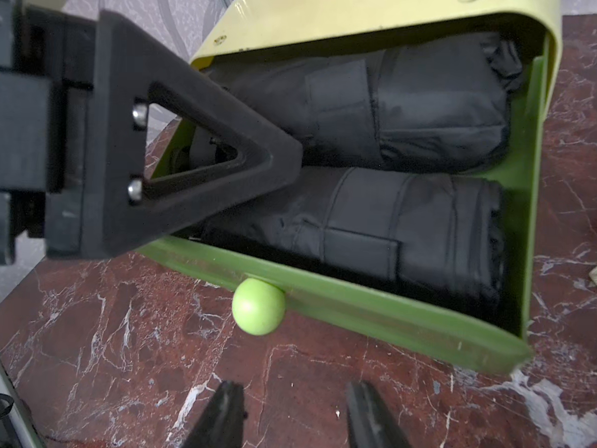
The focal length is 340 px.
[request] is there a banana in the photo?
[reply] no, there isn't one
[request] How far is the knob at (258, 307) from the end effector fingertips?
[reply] 5.0 centimetres
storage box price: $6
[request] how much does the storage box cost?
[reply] it costs $6
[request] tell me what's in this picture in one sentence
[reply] an open green container with a yellow lid holds two rolled-up black bundles on a reddish-brown marbled surface, with dark gripper parts in view.
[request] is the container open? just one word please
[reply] yes
